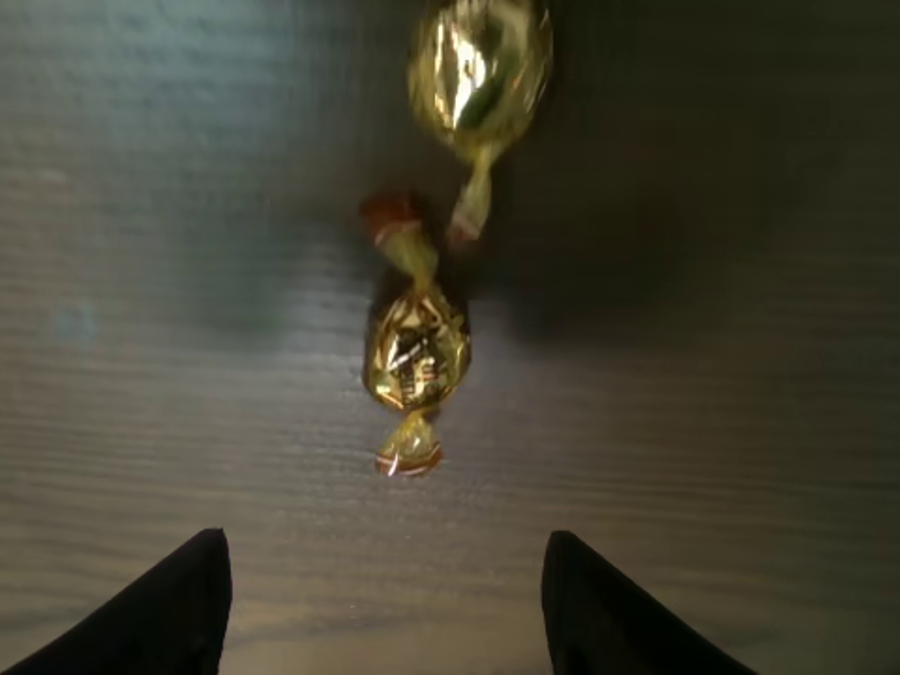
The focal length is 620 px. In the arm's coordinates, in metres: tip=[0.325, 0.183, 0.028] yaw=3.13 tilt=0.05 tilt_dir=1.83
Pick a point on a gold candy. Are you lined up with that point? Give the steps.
Gold candy: pixel (419, 357)
Where the gripper would land: (394, 423)
Offset right in the image ~ 0.004 m
Offset up in the image ~ 0.016 m
Image right, in the arm's axes = (cos(yaw), sin(yaw)) = (cos(3.13), sin(3.13)) = (-1.000, 0.012)
Image up, in the arm's axes = (-sin(yaw), cos(yaw)) = (-0.012, -1.000)
Move = offset right * image right + offset up * image up = 0.004 * (-1.000, 0.012) + 0.016 * (-0.012, -1.000) = (-0.004, -0.016) m
New position = tip + move = (0.325, 0.183) + (-0.004, -0.016) = (0.321, 0.167) m
Distance to move = sqrt((-0.004)**2 + (-0.016)**2) = 0.016 m
Lined up (within 0.02 m)? 0.016 < 0.02, so yes
